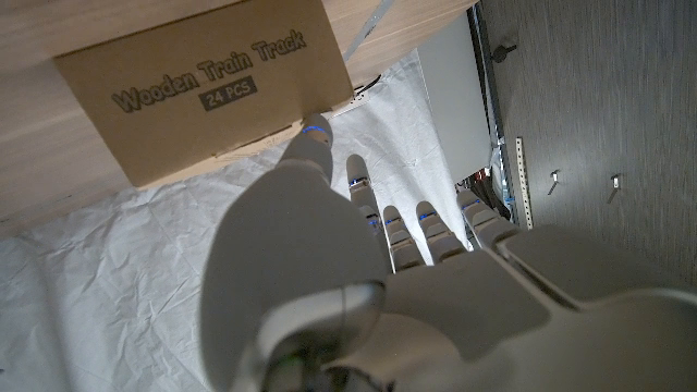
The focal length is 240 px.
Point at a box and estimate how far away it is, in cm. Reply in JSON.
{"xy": [197, 88], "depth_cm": 13.6}
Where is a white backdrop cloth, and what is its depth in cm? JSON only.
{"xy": [102, 270], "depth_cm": 71.2}
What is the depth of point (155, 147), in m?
0.14
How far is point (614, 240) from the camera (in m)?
1.35
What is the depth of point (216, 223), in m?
0.78
